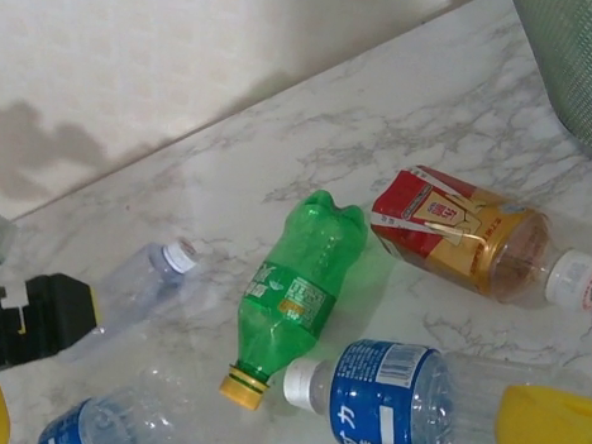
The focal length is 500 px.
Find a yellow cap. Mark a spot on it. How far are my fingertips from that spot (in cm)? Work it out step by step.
Where the fingertips would meet: at (252, 410), depth ≈ 9.3 cm
Yellow cap: at (244, 390), depth ≈ 33.1 cm
Ahead = object depth − fingertip depth = 33.1 − 9.3 = 23.8 cm
Right of the fingertips ≈ -0.3 cm
Down from the fingertips ≈ 7.9 cm
Total distance = √(ahead² + right² + down²) = √(23.8² + (-0.3)² + 7.9²) = 25.1 cm
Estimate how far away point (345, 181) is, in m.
0.445
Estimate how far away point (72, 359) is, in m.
0.527
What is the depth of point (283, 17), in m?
0.534
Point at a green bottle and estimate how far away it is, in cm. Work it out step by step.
Position in the image: (290, 296)
Edges: (236, 403), (336, 207)
Apparent size = √((336 − 236)² + (403 − 207)²) = 220 px
True size ≈ 15.2 cm
Depth = focal length × true size / apparent size = 500 × 15.2 / 220 = 34.5 cm
